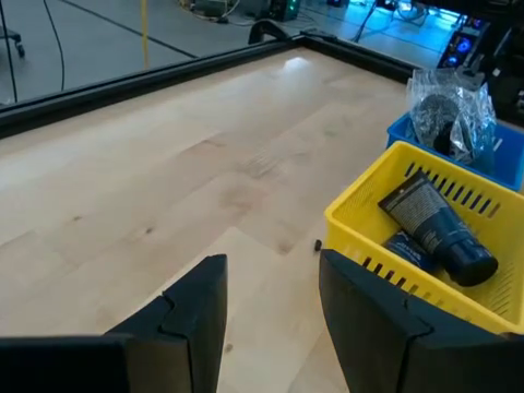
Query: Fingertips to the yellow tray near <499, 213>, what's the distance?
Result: 25.3 centimetres
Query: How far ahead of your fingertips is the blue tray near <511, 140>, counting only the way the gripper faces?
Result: 28.1 centimetres
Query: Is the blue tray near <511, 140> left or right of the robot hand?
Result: right
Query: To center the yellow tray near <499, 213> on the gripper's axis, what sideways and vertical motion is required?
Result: 19.3 centimetres right / 4.8 centimetres down
